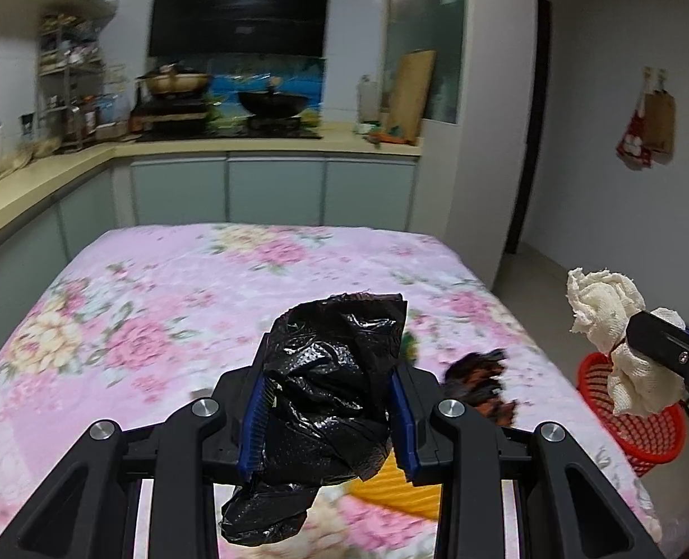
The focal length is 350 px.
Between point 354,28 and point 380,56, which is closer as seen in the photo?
point 354,28

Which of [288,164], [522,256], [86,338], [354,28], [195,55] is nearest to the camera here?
[86,338]

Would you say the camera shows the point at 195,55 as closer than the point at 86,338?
No

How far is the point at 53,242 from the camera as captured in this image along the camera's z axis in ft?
2.023

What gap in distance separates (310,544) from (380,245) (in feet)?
1.627

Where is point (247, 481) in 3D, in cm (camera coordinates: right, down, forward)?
(-2.0, 4.4, 6.3)

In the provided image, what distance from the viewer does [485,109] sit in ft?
3.306

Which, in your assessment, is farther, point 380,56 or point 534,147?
point 534,147

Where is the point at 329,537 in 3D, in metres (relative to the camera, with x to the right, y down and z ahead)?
(-0.007, 0.171, 0.182)

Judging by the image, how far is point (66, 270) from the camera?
40.6 cm

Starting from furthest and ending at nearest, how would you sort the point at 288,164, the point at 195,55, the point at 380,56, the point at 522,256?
the point at 522,256 > the point at 380,56 > the point at 195,55 > the point at 288,164

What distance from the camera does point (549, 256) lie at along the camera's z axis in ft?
7.418

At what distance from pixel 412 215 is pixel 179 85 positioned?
1.095 meters

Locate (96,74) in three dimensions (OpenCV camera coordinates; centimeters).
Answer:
(-117.1, -96.2, 110.5)

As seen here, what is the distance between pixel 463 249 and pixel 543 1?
6.991 ft

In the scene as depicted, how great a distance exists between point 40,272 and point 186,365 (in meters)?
0.590

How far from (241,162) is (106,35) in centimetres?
110.8

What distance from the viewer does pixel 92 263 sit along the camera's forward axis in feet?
1.393

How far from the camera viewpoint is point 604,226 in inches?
68.58

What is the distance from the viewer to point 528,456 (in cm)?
6.7

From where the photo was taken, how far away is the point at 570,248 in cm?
204.8

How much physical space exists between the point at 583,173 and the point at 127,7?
2855mm

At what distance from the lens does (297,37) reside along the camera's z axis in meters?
1.319
